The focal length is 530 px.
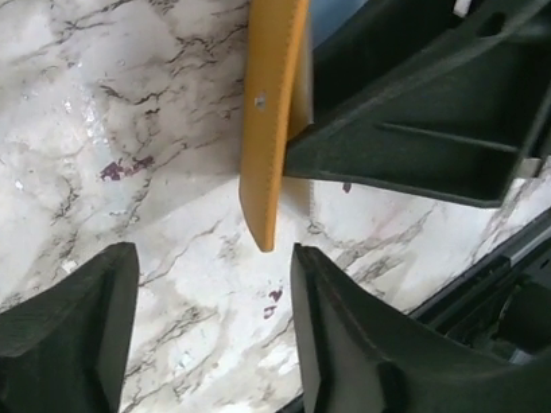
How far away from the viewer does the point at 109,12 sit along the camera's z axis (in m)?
0.202

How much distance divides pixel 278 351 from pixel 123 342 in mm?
220

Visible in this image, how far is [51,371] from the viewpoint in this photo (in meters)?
0.081

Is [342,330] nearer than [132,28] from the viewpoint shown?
Yes

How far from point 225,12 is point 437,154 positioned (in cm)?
11.2

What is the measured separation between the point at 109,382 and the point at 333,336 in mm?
55

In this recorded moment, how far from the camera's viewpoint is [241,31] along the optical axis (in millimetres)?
243

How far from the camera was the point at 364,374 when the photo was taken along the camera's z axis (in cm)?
7.2

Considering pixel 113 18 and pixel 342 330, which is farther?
pixel 113 18

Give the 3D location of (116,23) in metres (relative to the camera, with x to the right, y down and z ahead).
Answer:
(-0.064, -0.073, 0.205)

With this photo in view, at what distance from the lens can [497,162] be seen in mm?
196

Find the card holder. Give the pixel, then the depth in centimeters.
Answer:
[274,104], 18.3 centimeters

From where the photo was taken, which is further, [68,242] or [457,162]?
[68,242]

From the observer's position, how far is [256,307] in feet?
1.030

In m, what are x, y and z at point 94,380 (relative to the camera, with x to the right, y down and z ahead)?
(-0.036, 0.035, 0.104)

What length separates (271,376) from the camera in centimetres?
34.5

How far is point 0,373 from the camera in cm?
6.3

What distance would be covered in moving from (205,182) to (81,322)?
0.167 metres
